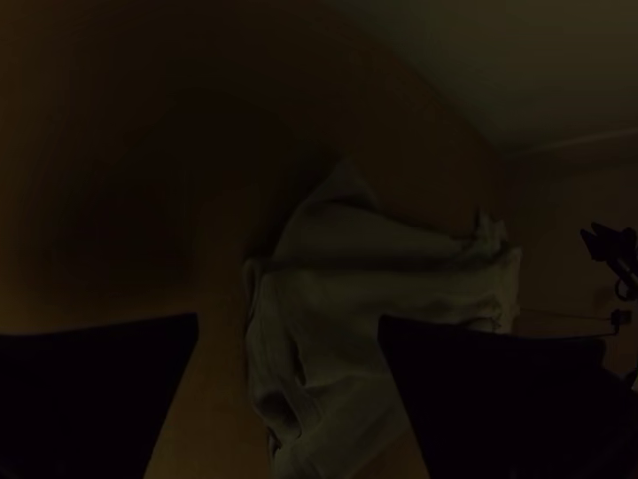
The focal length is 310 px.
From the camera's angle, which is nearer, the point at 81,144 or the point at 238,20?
the point at 81,144

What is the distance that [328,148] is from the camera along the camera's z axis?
21.9 cm

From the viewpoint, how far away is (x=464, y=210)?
0.442 m

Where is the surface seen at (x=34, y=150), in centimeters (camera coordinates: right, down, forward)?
(-12.0, -3.9, 8.3)

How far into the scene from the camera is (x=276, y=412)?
0.477 ft

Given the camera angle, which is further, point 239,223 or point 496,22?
point 496,22

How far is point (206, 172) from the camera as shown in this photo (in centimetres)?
14.7

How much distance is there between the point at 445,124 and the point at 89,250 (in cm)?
50.6

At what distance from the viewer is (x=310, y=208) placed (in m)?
0.174

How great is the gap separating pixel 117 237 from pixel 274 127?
0.117 m

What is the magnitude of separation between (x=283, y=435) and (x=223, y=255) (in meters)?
0.106

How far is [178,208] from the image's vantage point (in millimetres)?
133

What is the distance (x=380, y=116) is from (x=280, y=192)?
16.9 cm

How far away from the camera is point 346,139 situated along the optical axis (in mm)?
239

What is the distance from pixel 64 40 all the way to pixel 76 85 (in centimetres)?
3.4

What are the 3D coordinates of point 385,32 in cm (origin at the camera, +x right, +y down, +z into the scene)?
(9.8, -28.4, 34.5)

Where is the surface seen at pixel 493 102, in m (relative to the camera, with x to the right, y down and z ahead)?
(0.410, -0.314, 0.575)

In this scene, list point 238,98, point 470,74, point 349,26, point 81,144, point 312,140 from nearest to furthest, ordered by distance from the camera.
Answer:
point 81,144, point 238,98, point 312,140, point 349,26, point 470,74

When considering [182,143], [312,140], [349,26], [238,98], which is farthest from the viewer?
[349,26]

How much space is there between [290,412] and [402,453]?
19.0 cm

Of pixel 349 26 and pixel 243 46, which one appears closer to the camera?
pixel 243 46

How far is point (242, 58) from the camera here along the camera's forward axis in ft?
0.569

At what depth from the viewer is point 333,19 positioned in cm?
27.0
